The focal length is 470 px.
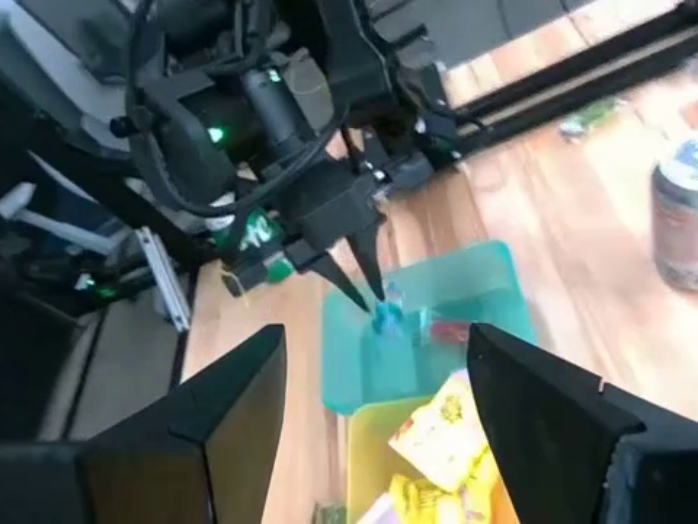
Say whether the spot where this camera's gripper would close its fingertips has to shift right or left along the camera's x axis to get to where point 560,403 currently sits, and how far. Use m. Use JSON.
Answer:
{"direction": "right", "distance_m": 0.023}

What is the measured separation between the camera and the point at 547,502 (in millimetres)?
74

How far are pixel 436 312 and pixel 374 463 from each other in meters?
0.162

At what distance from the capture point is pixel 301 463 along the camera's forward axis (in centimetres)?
46.4

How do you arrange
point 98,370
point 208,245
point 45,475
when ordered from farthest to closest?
1. point 98,370
2. point 208,245
3. point 45,475

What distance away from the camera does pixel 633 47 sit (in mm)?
538

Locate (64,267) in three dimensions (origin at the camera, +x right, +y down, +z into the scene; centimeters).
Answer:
(-46.3, 0.8, 75.3)

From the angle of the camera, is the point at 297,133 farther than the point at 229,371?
Yes

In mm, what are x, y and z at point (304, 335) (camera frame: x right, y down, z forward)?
(-52, 86, 550)

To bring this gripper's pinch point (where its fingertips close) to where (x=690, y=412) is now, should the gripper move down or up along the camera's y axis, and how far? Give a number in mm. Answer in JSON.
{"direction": "down", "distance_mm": 90}

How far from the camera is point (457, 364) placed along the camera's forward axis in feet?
1.456

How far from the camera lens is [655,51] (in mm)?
512

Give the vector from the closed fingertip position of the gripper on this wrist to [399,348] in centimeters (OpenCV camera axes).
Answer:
(4.3, 6.9, 37.2)

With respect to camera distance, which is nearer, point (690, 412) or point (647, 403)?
point (647, 403)

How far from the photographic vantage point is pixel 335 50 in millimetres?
471

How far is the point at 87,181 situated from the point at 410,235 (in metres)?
0.405

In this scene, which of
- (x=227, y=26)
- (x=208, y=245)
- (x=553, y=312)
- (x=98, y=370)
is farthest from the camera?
(x=98, y=370)

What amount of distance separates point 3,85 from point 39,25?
9.800 feet

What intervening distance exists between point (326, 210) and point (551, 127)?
0.358 meters

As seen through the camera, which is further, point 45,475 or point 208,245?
point 208,245

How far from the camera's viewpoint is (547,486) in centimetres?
7.4

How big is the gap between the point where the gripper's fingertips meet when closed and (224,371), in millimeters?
42

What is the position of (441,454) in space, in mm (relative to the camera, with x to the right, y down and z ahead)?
(68, 142, 347)

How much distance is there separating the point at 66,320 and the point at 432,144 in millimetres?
2386

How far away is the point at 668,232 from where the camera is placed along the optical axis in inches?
13.51

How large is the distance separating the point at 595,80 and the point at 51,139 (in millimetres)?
622

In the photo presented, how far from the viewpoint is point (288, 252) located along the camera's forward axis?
1.174ft
